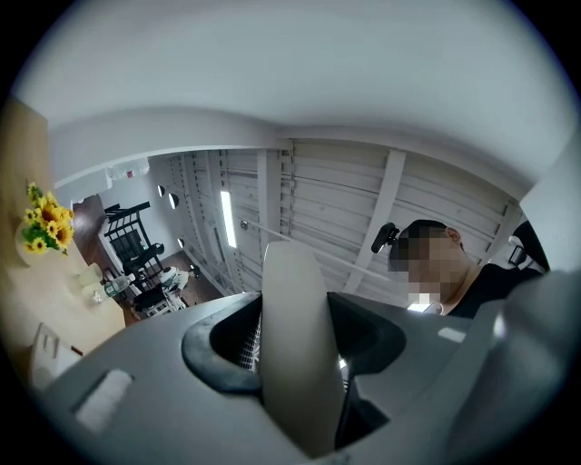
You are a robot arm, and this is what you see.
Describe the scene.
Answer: This is a tilted, wide-angle view of an indoor space with a pale ceiling and exposed beams. A light wooden surface with a bunch of flowers is on the left, and a person with dark hair and a blurred face is on the right. Grey and black parts of what looks like a gripper fill the foreground.
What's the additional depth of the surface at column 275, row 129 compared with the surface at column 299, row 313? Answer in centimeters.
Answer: 133.3 centimeters
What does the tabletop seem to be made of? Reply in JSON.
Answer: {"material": "wood"}
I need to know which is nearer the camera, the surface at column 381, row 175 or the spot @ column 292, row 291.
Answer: the spot @ column 292, row 291
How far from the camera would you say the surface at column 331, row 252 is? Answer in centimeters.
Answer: 218.5 centimeters
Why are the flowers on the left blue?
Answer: The flowers on the left are yellow, not blue.
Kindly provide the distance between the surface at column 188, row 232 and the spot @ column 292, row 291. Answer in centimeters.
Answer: 632.1 centimeters
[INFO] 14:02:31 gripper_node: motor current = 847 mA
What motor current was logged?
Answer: The logged motor current was 847 mA.
